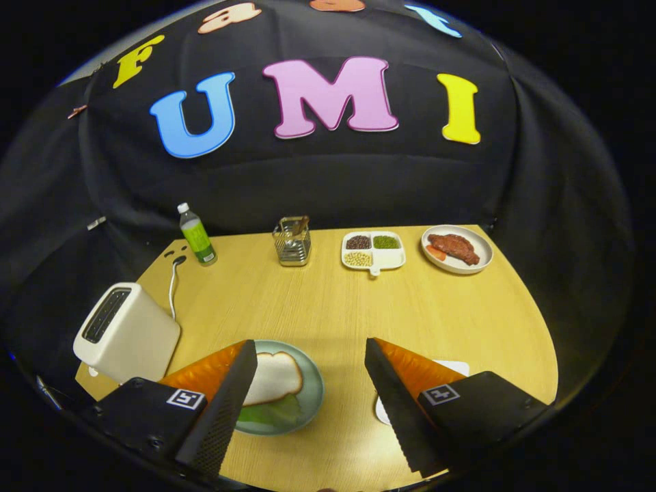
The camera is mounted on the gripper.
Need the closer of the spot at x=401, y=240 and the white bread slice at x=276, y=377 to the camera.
the white bread slice at x=276, y=377
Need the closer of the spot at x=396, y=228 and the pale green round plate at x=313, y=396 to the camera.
the pale green round plate at x=313, y=396
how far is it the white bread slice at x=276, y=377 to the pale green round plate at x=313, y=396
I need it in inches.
2.6 in
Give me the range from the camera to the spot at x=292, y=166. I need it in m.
0.655 m
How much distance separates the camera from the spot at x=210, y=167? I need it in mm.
645 mm
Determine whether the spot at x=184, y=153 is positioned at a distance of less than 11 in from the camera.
no
